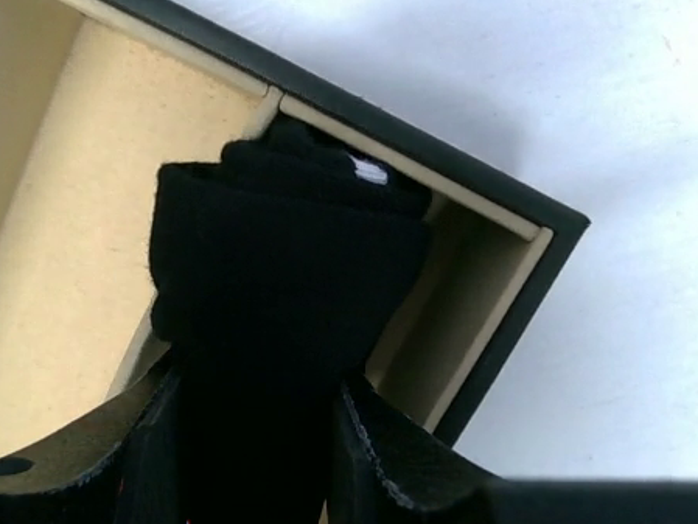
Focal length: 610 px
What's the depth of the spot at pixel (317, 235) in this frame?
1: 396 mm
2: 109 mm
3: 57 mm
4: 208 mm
2: 109 mm
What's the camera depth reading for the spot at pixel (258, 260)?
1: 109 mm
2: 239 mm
1: 109 mm
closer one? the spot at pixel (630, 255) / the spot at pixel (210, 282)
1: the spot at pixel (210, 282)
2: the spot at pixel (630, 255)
1: the spot at pixel (210, 282)
